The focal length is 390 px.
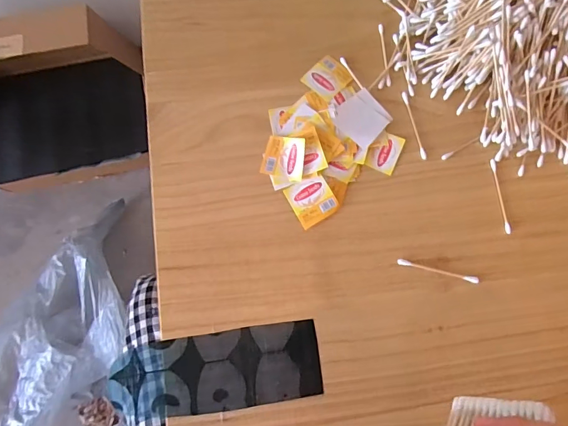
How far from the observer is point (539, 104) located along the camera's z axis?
1.155 feet

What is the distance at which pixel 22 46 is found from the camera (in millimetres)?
636

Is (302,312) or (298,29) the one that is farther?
(298,29)

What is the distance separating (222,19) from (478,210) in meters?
0.326

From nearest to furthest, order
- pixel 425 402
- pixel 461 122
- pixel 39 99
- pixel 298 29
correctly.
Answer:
pixel 425 402 → pixel 461 122 → pixel 298 29 → pixel 39 99

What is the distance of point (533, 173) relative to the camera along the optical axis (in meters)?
0.357

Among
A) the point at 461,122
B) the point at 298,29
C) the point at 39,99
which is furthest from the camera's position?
the point at 39,99

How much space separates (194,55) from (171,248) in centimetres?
20.1

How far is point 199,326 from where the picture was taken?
0.342 metres

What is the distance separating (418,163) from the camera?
1.191 ft

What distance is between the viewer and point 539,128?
35.2 centimetres

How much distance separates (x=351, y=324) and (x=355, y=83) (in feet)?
0.762

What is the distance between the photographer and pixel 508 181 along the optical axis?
0.357 meters

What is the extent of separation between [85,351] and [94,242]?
18.9cm

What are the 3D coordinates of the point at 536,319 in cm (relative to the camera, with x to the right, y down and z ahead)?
(22.0, 9.2, 32.8)

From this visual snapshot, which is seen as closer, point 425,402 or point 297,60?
point 425,402

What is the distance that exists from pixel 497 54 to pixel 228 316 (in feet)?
1.090

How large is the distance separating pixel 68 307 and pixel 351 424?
0.646m

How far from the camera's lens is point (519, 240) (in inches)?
13.52

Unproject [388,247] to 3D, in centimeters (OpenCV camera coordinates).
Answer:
(9.5, 3.1, 34.8)

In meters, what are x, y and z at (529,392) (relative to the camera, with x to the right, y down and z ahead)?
(0.204, 0.148, 0.314)

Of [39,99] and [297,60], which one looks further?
[39,99]

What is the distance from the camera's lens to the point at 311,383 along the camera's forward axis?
32.6 cm
